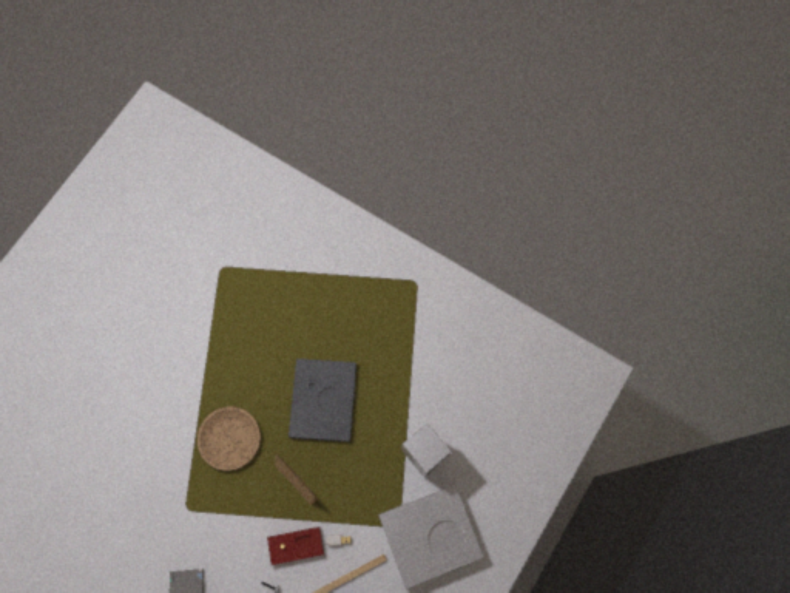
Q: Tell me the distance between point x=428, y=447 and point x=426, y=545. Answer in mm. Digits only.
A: 135
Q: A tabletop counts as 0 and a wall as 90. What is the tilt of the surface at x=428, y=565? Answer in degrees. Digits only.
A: 1
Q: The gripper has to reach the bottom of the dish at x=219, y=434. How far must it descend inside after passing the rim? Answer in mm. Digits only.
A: 10
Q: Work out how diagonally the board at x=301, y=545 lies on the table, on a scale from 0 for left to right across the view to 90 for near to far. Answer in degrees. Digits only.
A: 11
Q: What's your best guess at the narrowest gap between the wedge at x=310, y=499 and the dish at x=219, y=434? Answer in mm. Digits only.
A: 29
